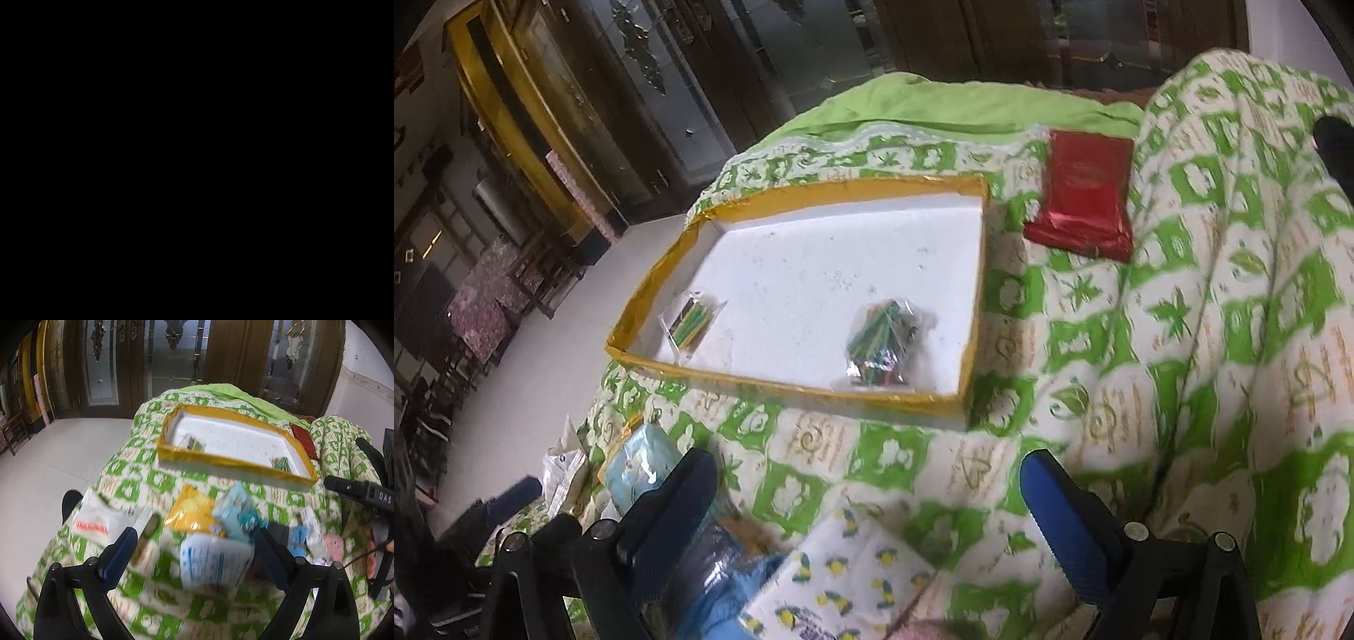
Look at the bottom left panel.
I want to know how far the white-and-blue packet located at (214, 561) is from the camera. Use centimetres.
13.2 cm
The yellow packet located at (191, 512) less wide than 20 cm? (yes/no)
yes
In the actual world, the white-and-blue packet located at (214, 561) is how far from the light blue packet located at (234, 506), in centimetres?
6.1 cm
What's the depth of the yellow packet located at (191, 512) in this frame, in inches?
6.6 in
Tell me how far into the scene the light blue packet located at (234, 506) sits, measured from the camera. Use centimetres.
15.9 cm
